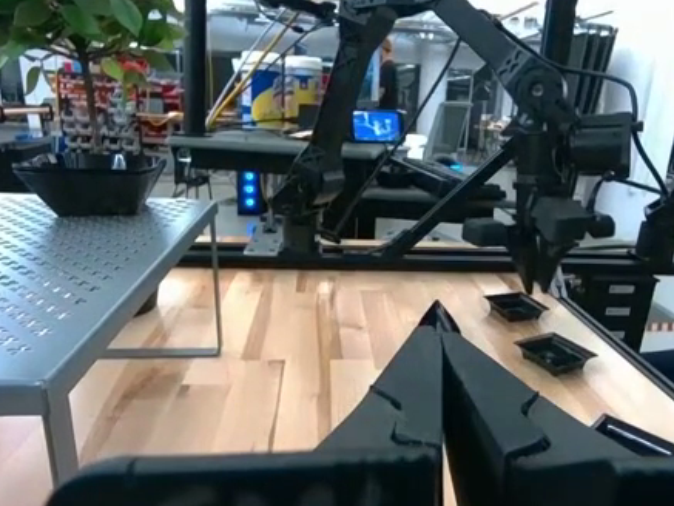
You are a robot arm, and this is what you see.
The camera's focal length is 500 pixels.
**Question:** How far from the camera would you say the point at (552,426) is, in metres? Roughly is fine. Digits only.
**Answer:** 0.06

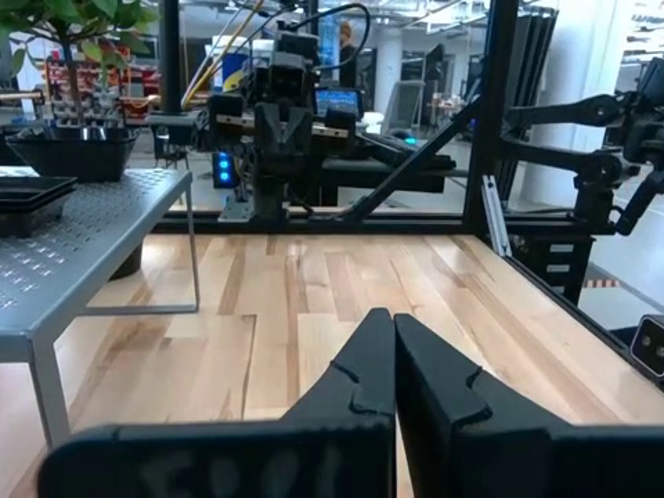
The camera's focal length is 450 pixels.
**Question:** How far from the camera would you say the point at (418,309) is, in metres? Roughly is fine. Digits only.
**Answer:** 0.50

